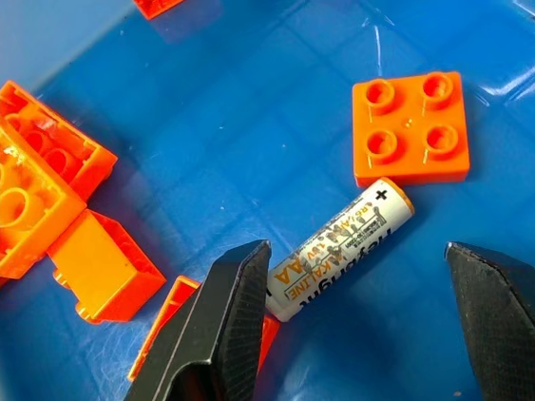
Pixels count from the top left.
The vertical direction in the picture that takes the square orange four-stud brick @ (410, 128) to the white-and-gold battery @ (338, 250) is down.
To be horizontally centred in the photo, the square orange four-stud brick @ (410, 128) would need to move left.
